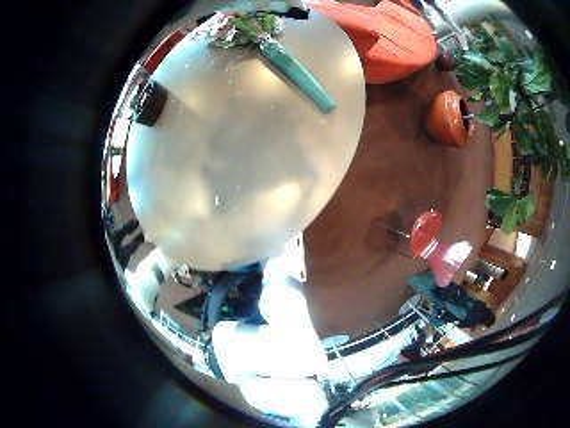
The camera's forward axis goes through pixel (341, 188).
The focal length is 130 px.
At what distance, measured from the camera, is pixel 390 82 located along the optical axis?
1.205 m

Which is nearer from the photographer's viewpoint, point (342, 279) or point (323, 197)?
point (323, 197)

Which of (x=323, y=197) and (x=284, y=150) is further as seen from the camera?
(x=323, y=197)

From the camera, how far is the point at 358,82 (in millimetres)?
299

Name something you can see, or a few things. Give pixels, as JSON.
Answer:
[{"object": "vase", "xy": [152, 102]}, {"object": "bouquet", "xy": [285, 63]}]

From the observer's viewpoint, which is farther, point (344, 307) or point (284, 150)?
point (344, 307)

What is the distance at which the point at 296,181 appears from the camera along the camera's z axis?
0.283m

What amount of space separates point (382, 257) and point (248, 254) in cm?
154.5

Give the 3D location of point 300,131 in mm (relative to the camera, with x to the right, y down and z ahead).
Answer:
(-92, -125, 271)

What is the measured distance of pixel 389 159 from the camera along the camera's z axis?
4.279ft

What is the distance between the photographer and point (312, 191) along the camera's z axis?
11.74 inches

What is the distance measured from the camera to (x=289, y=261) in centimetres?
30.7

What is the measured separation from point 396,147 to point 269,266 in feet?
4.698

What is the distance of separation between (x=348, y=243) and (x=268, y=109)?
4.160ft

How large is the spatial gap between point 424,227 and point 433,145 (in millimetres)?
1172

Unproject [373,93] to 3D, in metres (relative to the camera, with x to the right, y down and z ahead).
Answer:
(0.309, -0.954, 1.150)

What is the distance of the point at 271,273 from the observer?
250 mm

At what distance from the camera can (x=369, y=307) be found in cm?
157.3
